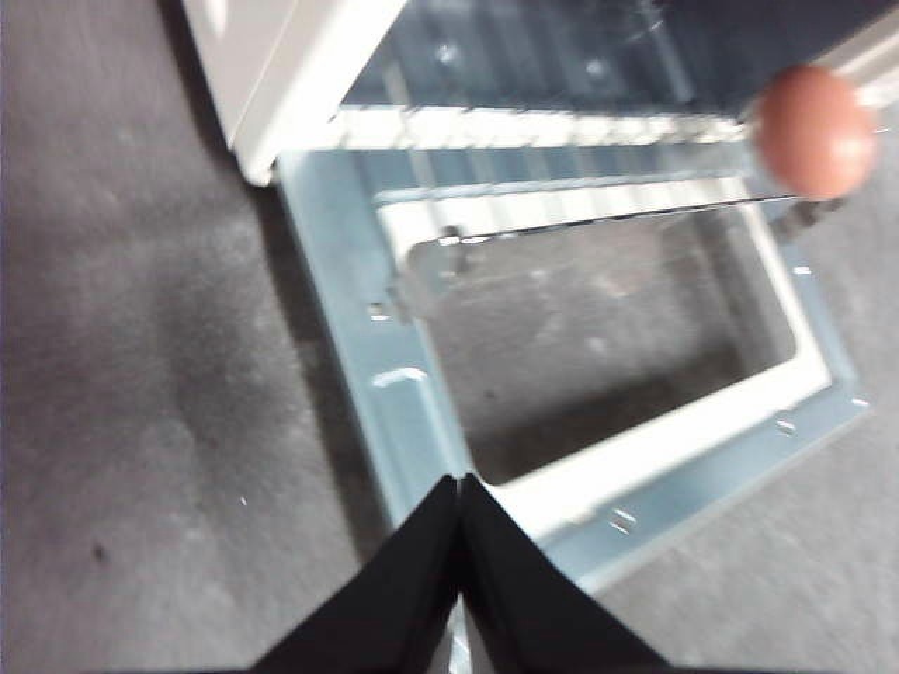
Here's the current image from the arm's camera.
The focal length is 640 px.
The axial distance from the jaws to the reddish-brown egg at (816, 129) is 18.8 centimetres.
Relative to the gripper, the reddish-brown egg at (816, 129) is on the right.
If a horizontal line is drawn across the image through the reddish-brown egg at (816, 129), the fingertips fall below it.
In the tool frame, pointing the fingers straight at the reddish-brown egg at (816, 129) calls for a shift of 15.4 centimetres to the right and 5.8 centimetres up.
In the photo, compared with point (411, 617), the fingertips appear higher.
